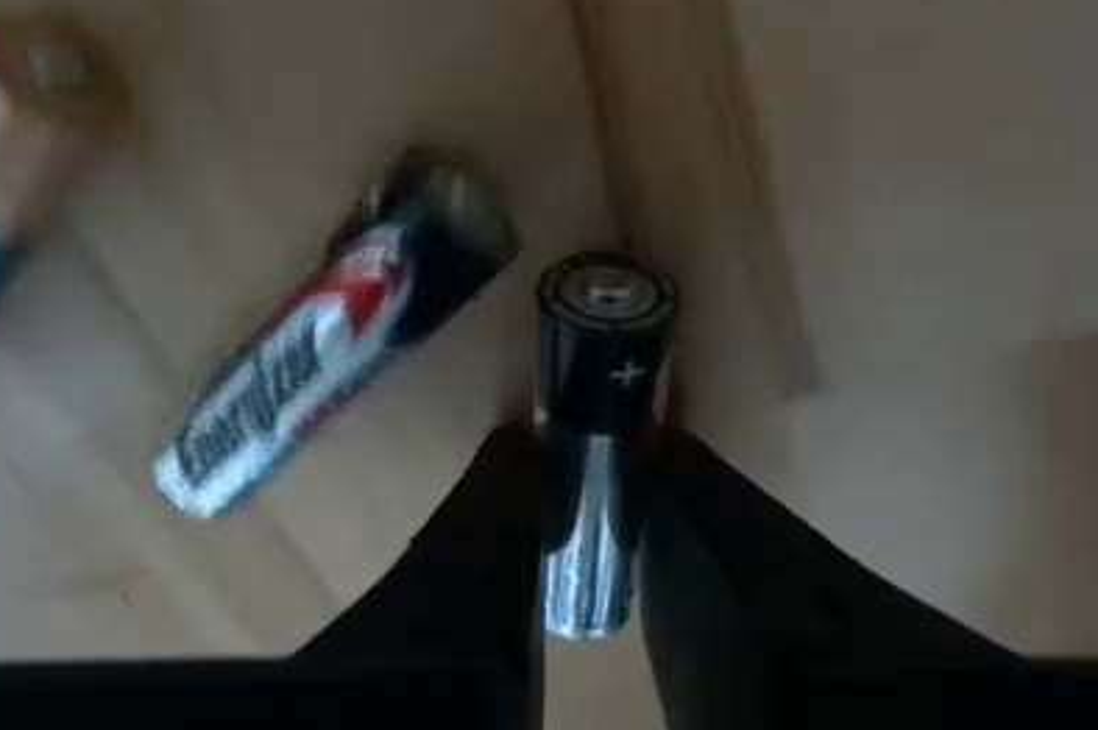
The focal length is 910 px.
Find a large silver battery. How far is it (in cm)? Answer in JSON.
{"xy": [603, 291], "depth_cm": 9.3}
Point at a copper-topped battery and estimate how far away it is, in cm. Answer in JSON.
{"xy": [29, 107], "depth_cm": 8.6}
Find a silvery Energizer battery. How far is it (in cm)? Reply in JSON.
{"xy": [424, 246], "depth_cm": 9.2}
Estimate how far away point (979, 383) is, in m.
0.11
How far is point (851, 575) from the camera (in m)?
0.07
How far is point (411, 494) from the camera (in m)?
0.13
